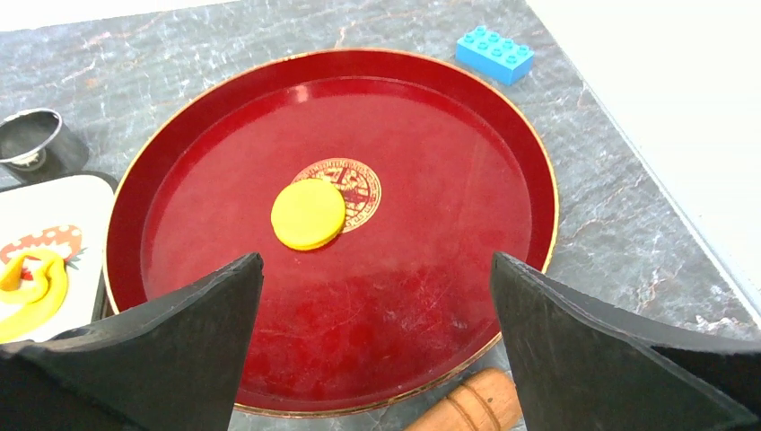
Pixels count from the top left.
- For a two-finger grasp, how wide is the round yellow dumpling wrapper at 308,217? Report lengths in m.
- 0.052 m.
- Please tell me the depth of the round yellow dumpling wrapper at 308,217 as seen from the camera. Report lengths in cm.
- 26.5 cm.
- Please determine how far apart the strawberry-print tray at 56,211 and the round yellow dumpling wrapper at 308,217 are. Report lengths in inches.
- 7.9 in.
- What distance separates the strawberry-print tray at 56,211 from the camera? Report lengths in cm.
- 29.3 cm.
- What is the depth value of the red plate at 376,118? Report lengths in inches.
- 13.0 in.
